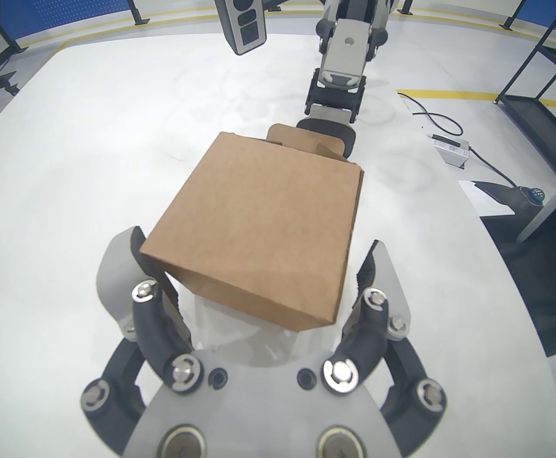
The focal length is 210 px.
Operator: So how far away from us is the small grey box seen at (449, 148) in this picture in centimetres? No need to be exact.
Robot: ~99cm
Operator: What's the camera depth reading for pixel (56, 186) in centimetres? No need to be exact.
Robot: ~20cm
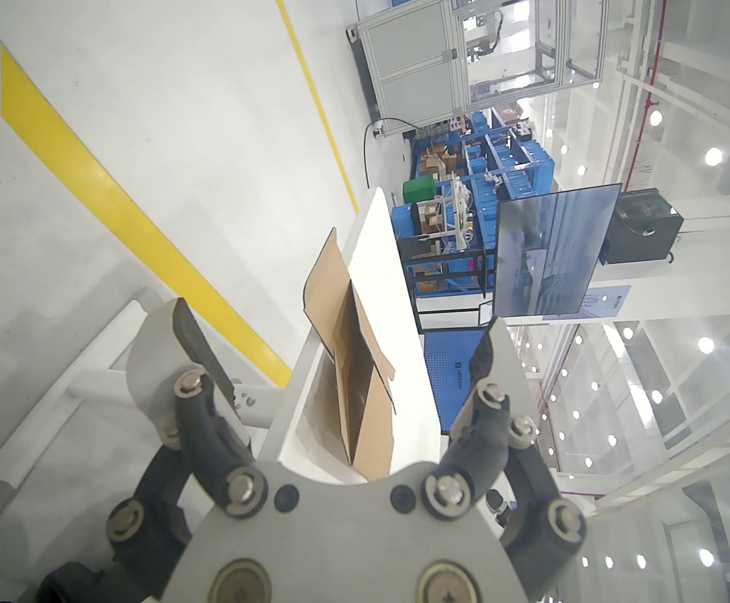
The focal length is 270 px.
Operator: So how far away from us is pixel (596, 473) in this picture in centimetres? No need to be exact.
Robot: ~490cm
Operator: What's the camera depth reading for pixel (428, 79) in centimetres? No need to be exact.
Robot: ~242cm
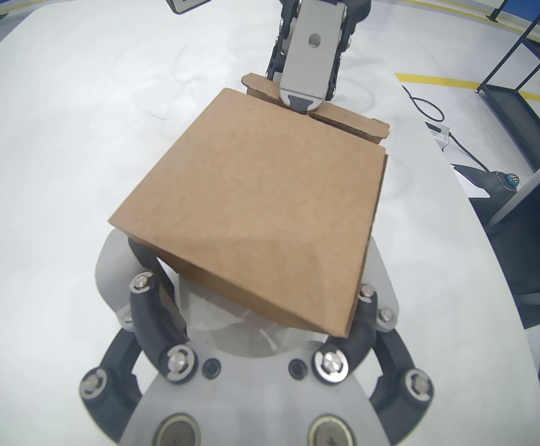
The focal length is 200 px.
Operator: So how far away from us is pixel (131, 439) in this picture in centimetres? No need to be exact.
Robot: ~4cm
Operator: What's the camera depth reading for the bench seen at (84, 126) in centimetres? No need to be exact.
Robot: ~18cm
